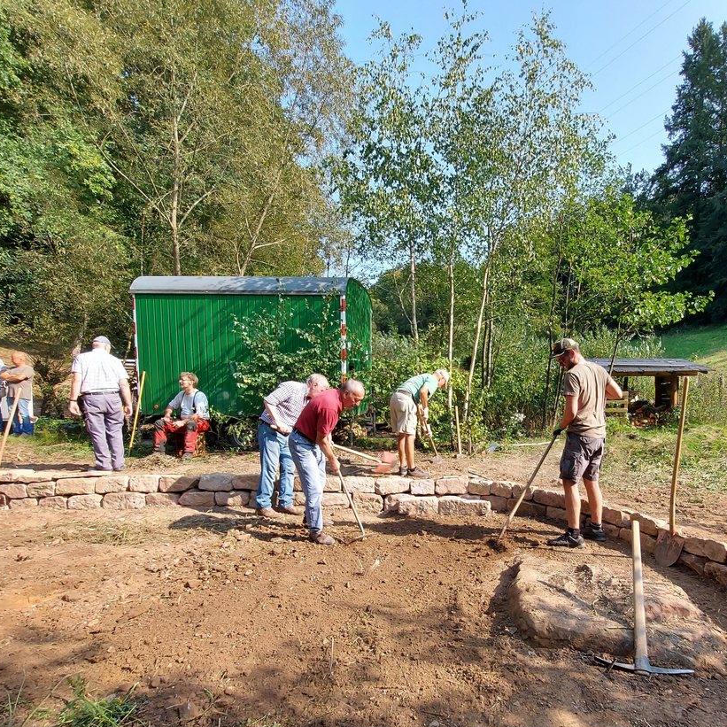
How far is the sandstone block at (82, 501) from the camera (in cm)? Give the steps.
Endpoints: (67, 502), (101, 500)
Real size ≈ 37.9 cm
Size in pixels = √((101 - 67)² + (502 - 500)²) = 34 px
Focal length ≈ 480 px
Distance from the camera = focal length · real size / size in pixels = 480 · 37.9 / 34 = 535.1 cm
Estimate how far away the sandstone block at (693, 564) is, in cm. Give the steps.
Endpoints: (678, 561), (704, 570)
Real size ≈ 21.1 cm
Size in pixels = √((704 - 678)² + (570 - 561)²) = 28 px
Distance from the camera = focal length · real size / size in pixels = 480 · 21.1 / 28 = 361.7 cm
